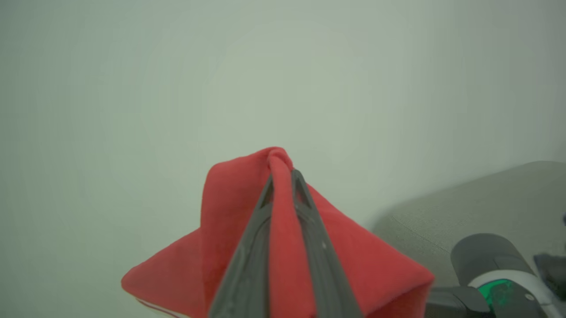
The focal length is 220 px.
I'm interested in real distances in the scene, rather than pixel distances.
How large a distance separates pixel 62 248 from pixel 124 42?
0.426 m

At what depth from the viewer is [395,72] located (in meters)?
0.574

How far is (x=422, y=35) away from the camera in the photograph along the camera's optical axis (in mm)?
566

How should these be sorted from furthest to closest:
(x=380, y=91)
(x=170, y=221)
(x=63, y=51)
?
1. (x=380, y=91)
2. (x=170, y=221)
3. (x=63, y=51)

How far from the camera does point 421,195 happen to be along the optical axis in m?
0.769

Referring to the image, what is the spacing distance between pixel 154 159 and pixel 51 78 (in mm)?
211

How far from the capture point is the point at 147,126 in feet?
1.358

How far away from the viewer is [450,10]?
1.874 ft

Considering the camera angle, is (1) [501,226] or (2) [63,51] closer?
(2) [63,51]

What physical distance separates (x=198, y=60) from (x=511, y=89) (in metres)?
1.115

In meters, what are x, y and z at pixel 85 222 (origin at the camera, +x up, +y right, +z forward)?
(-0.107, -0.402, 0.416)

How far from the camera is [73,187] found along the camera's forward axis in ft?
1.291

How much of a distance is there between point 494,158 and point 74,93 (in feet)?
4.509

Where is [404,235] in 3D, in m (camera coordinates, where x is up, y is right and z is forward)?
(-0.178, 0.325, 0.572)

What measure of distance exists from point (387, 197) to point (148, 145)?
2.282 feet

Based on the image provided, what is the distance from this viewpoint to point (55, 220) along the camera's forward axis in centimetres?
39.5

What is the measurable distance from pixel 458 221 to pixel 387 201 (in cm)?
20.5

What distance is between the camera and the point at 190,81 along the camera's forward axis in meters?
0.419

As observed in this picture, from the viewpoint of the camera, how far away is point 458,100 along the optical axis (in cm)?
68.3

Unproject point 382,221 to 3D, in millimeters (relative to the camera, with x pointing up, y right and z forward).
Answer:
(-164, 306, 665)

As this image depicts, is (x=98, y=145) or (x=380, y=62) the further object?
(x=380, y=62)

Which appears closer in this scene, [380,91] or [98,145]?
[98,145]

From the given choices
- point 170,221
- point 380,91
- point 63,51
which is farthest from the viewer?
point 380,91
